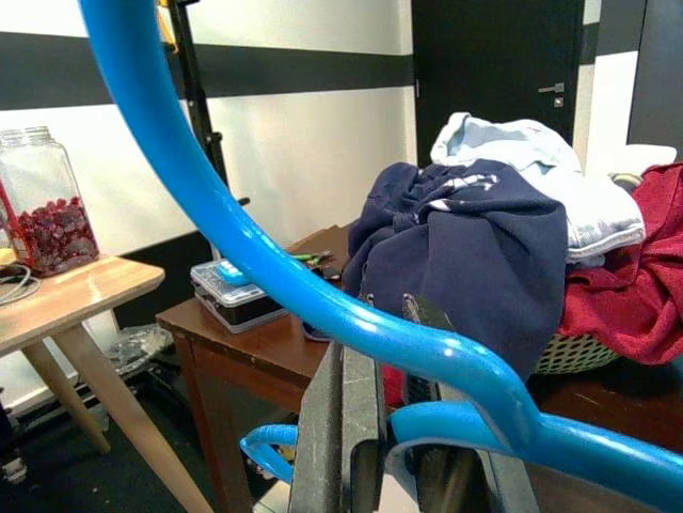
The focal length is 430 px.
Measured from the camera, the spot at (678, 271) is 29.7cm away.
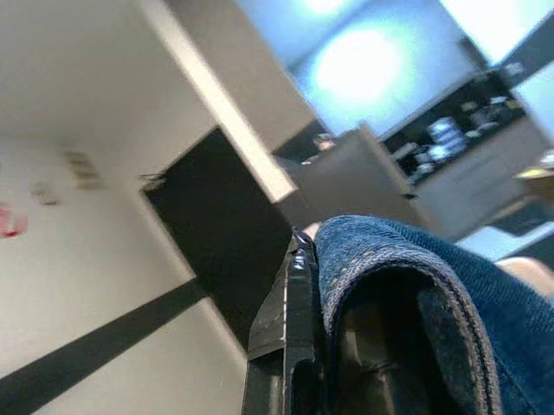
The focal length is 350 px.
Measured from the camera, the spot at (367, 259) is 6.7cm away.
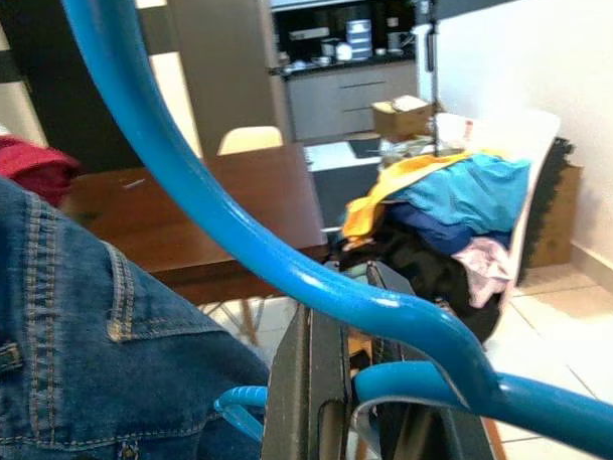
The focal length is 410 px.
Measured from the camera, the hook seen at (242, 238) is 5.9cm away.
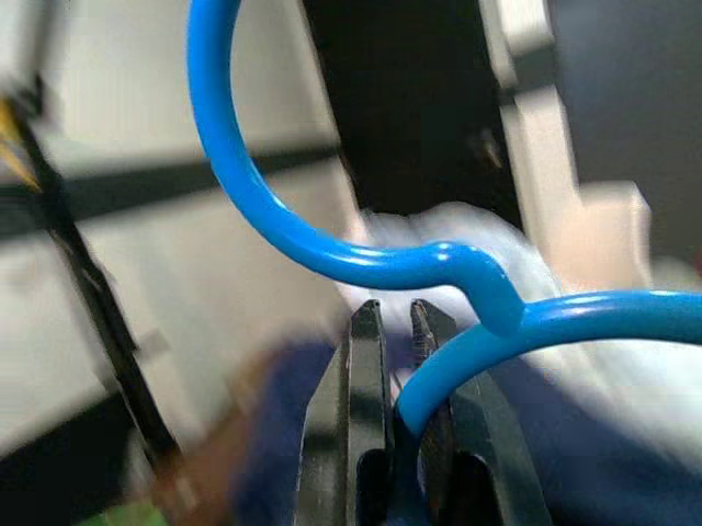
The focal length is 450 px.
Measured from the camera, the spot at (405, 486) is 7.7cm away.
